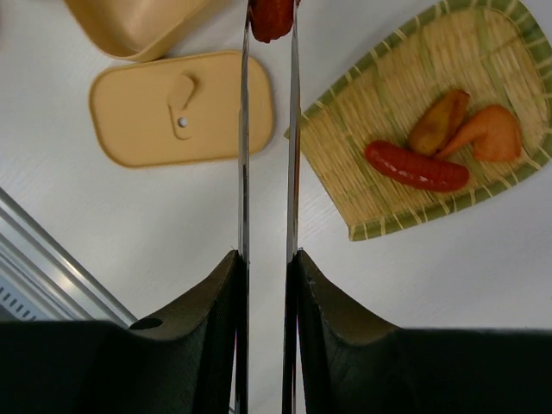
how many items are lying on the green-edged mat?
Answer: three
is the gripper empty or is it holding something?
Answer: it's holding something reddish at its tips.
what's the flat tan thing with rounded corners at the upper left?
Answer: it looks like the lid of a plastic container.
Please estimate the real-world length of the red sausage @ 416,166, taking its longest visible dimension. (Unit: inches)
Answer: It measures roughly 3.6 inches.
